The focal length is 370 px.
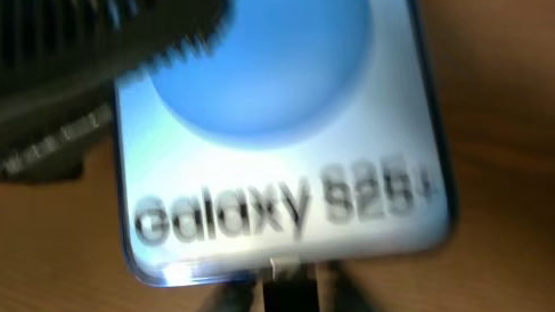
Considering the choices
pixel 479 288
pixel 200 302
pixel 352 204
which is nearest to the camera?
pixel 352 204

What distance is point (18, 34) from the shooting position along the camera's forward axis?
0.256 ft

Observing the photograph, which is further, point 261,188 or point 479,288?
point 479,288

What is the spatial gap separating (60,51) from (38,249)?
1.050ft

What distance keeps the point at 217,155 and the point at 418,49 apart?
0.047 meters

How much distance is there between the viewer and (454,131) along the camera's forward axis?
0.956 ft

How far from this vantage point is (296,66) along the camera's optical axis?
0.256 ft

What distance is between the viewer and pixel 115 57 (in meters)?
0.078

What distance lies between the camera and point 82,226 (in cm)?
32.7

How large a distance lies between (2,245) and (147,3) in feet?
1.183

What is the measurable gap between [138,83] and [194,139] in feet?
0.060

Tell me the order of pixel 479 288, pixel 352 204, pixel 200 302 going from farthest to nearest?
pixel 200 302
pixel 479 288
pixel 352 204

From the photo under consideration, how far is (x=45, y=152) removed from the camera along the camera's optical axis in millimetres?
97

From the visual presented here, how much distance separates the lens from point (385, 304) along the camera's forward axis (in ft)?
0.850

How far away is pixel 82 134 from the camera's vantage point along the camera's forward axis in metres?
0.097

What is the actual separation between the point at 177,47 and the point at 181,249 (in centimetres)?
4.3

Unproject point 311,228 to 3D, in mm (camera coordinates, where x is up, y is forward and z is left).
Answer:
(-15, 75, -7)

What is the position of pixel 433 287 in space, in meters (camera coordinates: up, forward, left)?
(-0.093, 0.257, -0.110)

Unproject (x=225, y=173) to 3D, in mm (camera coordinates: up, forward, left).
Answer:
(-4, 78, 11)

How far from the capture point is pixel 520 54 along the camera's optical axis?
11.88 inches

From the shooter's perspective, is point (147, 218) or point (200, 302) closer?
point (147, 218)

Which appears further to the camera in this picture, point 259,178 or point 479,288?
point 479,288

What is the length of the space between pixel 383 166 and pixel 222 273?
0.130 ft
